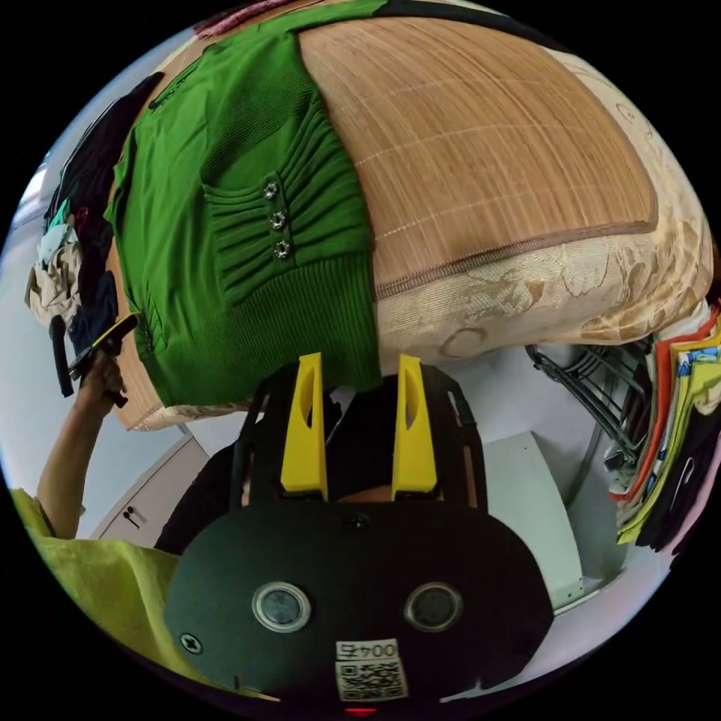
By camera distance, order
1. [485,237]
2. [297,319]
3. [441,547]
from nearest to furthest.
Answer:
[441,547]
[485,237]
[297,319]

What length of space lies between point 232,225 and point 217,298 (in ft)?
0.258

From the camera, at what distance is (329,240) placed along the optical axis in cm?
14.8

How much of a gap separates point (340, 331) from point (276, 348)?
0.069m

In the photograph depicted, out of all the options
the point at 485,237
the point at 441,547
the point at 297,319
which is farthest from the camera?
the point at 297,319

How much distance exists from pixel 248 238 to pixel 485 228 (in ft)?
0.676

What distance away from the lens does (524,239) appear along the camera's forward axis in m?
0.117

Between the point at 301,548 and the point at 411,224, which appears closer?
the point at 301,548

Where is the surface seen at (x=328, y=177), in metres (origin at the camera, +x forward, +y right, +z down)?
(0.129, -0.024, -0.153)

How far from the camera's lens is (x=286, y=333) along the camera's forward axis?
0.619 ft

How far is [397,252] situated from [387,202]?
0.043 metres

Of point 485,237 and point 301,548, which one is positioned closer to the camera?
point 301,548

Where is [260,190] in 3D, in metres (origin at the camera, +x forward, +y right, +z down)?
(0.146, -0.093, -0.168)

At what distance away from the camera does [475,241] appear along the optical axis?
0.432 feet

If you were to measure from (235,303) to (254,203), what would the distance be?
0.101 meters

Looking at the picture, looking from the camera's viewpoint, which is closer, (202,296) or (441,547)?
(441,547)

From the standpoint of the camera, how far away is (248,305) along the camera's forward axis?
0.182 m

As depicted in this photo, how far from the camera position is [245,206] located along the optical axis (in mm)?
152

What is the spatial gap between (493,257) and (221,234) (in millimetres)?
254

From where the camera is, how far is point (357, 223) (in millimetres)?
139

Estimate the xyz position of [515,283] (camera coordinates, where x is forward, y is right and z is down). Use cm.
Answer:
(13.6, 13.1, -6.8)

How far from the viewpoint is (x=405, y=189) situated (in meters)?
0.128

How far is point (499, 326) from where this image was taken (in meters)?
0.167
